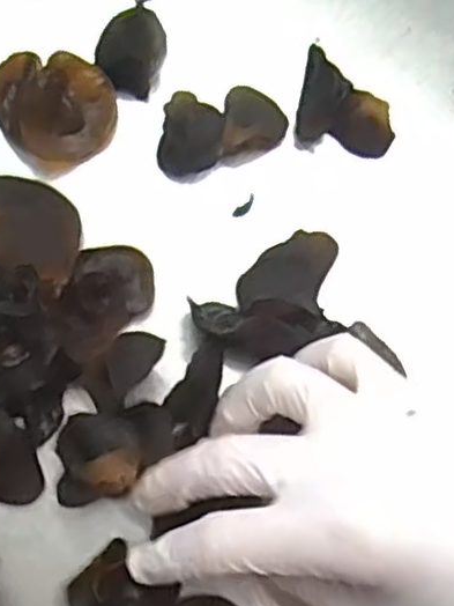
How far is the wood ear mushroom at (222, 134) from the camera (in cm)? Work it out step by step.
Endpoints: (161, 135), (286, 134)
Real size ~ 5.1 cm
Size in pixels = sqrt((286 - 161)**2 + (135 - 134)**2) = 125 px
Focal length ~ 800 px
Distance from the camera = focal length * real size / size in pixels = 800 * 5.1 / 125 = 32.6 cm
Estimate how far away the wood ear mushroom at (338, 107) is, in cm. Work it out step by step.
Endpoints: (312, 43), (311, 149)
Real size ~ 4.4 cm
Size in pixels = sqrt((312 - 311)**2 + (149 - 43)**2) = 106 px
Distance from the camera = focal length * real size / size in pixels = 800 * 4.4 / 106 = 33.2 cm
